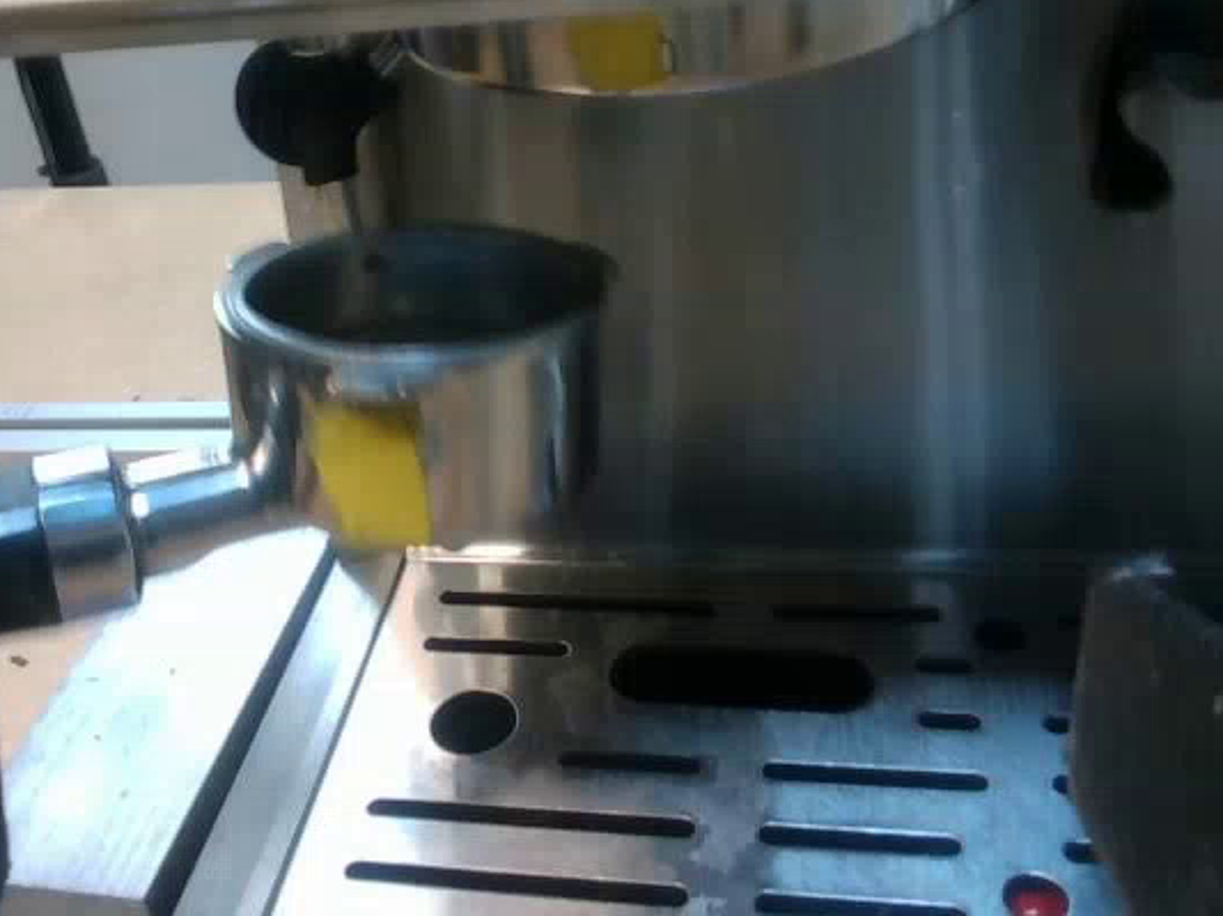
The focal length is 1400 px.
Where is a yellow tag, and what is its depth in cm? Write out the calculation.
Pixel: (370, 469)
Opposite edges: (318, 481), (423, 467)
Apparent size = sqrt((423 - 318)**2 + (481 - 467)**2) = 106 px
True size ~ 1.7 cm
Distance from the camera = focal length * true size / apparent size = 1400 * 1.7 / 106 = 22.5 cm
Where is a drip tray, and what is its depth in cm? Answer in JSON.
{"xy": [719, 790], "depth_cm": 27.7}
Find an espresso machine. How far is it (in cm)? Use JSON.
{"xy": [857, 322], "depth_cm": 29.9}
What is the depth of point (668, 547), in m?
0.34
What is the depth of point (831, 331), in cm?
30.1
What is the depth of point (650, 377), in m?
0.31
